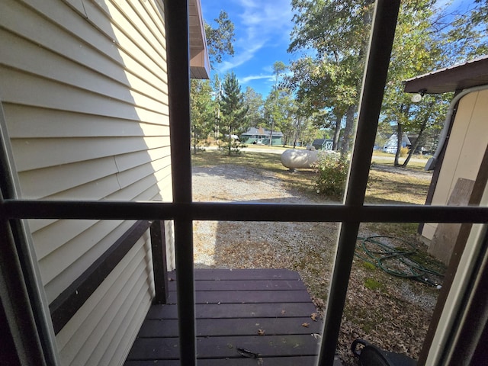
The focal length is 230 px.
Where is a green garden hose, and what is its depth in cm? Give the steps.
Pixel: (399, 258)
Endpoints: (357, 242), (442, 276)
Span in the image = sqrt((442 - 357)^2 + (276 - 242)^2) = 92 px
Real span: about 130.0 cm
Distance from the camera = focal length * real span / span in the image = 230 * 130.0 / 92 = 325.0 cm
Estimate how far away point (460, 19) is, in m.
1.152
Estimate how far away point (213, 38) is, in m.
1.301
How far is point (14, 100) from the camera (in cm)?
113.6
